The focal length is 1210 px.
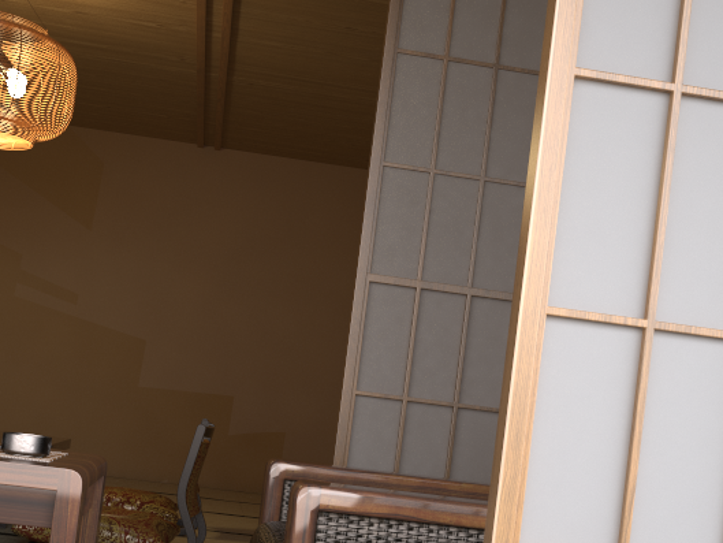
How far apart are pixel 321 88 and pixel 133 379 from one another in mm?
2887

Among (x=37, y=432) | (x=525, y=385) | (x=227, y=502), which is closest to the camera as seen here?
(x=525, y=385)

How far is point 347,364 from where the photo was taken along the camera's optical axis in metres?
3.06

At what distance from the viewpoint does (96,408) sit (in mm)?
8751

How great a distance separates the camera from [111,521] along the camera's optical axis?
4.44 metres

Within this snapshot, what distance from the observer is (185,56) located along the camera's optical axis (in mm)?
6804

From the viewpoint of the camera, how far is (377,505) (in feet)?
6.14

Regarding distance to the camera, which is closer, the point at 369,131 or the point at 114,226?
the point at 369,131

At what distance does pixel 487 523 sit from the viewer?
1.42 metres

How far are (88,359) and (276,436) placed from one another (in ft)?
4.88

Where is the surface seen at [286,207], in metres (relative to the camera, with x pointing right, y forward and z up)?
(-0.56, 9.09, 0.47)

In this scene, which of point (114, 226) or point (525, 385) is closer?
point (525, 385)

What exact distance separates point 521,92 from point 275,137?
15.9 ft

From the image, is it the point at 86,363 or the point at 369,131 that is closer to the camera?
the point at 369,131

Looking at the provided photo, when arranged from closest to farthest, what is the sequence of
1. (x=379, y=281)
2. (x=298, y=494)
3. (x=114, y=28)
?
1. (x=298, y=494)
2. (x=379, y=281)
3. (x=114, y=28)

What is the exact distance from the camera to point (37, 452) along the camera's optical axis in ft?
6.85

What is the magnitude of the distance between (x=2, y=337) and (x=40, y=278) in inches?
19.9

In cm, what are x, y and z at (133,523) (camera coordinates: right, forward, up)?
(-86, 448, -94)

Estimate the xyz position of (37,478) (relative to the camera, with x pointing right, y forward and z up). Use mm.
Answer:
(-524, 1932, -333)

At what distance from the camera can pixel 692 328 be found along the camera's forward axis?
4.78 feet

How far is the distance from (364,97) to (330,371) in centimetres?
253

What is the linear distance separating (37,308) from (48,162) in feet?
3.50

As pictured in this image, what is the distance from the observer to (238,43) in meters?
6.43
